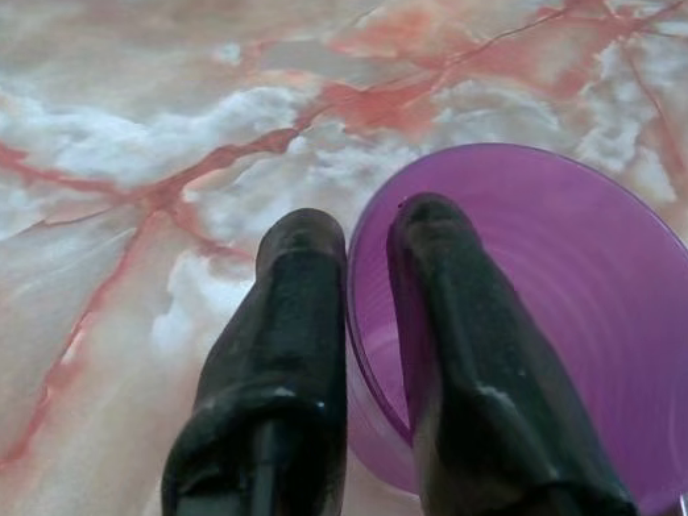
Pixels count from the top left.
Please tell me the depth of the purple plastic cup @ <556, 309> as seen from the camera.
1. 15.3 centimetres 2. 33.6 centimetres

1. 15.3 centimetres

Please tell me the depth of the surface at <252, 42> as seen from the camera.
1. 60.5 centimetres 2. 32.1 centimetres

2. 32.1 centimetres

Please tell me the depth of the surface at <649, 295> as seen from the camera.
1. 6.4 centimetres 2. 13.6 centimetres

2. 13.6 centimetres

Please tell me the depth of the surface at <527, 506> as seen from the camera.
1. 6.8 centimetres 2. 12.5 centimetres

1. 6.8 centimetres

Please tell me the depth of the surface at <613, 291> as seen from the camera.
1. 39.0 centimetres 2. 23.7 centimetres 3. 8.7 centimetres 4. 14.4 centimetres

4. 14.4 centimetres

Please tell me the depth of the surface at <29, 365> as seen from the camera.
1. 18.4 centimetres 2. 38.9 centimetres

1. 18.4 centimetres

